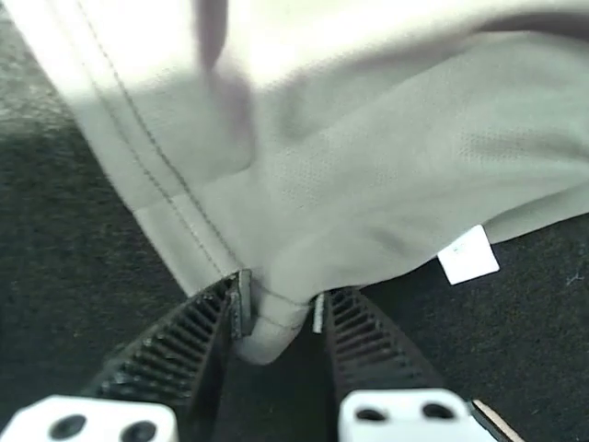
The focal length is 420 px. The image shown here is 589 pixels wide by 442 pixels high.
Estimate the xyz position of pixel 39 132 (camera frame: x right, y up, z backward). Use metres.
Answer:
(-0.077, 0.026, -0.132)

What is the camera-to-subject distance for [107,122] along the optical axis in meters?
0.135

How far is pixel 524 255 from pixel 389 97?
7.1 cm

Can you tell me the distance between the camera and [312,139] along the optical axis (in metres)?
0.136

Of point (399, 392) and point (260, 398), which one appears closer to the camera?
point (399, 392)

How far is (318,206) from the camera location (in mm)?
139

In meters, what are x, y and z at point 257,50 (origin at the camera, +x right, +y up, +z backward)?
(-0.009, 0.051, -0.131)

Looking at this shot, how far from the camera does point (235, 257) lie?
0.148 meters

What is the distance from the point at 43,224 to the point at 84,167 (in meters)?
0.026

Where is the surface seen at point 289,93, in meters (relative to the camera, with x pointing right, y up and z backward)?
(0.001, 0.038, -0.131)

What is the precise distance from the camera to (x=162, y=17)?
0.412 feet

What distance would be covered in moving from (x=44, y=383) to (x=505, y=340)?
0.174 m

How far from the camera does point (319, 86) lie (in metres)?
0.131

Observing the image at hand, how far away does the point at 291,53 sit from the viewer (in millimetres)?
129

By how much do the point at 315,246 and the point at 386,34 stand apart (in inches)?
2.72

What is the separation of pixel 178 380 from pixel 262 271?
56 mm

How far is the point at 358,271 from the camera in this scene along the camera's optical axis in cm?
13.9

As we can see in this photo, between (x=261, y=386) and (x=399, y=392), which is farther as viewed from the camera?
(x=261, y=386)

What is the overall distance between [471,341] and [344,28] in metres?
0.117

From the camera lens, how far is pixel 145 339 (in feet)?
0.344
